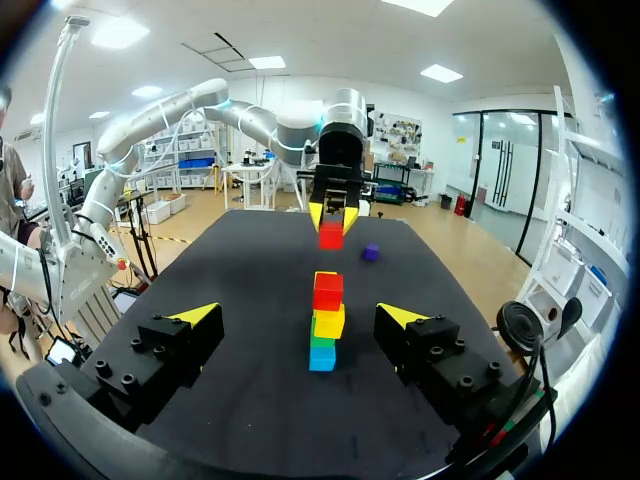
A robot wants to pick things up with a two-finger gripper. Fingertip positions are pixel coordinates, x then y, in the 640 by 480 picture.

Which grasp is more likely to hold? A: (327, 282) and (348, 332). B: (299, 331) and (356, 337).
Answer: A

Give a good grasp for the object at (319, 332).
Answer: [[302, 305], [353, 308]]

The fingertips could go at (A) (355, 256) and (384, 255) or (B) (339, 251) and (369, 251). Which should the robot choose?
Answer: A

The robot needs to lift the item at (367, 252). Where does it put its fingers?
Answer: [[360, 253], [380, 257]]

